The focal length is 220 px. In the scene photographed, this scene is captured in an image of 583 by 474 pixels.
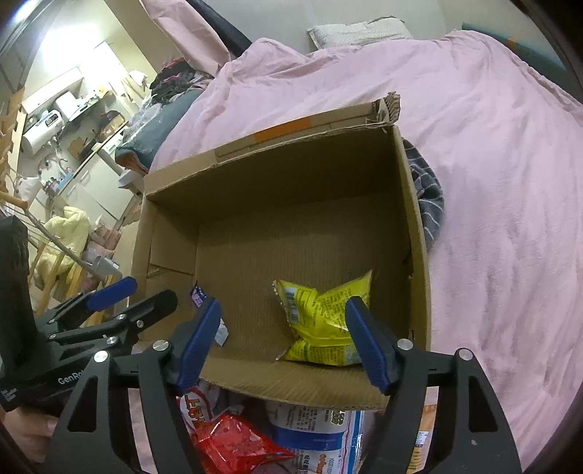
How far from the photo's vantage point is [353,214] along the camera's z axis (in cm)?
22.7

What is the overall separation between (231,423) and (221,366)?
5.8cm

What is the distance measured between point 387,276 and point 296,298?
9.0cm

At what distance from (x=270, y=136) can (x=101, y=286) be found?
1.563 m

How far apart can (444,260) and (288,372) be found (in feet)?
0.627

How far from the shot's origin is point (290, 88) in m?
0.648

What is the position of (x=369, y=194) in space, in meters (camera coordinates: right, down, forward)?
(0.093, -0.051, 0.222)

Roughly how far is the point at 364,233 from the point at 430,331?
136mm

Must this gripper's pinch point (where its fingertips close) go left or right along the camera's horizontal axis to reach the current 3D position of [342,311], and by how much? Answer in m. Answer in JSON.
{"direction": "right", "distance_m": 0.045}

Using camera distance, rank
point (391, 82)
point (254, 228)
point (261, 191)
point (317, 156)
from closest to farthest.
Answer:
point (317, 156), point (261, 191), point (254, 228), point (391, 82)

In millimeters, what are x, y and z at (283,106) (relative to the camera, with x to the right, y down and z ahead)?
(4, -398, 573)

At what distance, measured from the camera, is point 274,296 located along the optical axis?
9.49 inches

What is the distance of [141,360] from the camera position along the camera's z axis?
0.201 ft

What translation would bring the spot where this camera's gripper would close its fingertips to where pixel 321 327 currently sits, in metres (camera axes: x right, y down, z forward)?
(0.030, 0.029, 0.035)

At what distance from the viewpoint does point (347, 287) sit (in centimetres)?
17.0

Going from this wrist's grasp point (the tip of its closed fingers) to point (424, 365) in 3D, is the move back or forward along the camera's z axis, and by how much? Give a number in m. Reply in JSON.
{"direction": "back", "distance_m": 0.070}

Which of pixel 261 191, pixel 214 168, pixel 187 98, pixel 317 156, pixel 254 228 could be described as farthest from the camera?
pixel 187 98

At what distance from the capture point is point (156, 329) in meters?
0.228

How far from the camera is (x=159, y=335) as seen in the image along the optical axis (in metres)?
0.229

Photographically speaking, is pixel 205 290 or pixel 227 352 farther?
pixel 205 290

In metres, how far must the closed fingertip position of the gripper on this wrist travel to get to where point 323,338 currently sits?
0.060

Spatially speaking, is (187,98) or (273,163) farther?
(187,98)

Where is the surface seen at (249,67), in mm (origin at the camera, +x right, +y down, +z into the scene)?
(-125, -670, 662)

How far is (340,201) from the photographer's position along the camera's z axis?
23.7cm

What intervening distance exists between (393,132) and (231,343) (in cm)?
26.5

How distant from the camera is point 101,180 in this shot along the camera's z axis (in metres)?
1.844

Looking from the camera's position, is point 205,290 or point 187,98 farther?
point 187,98
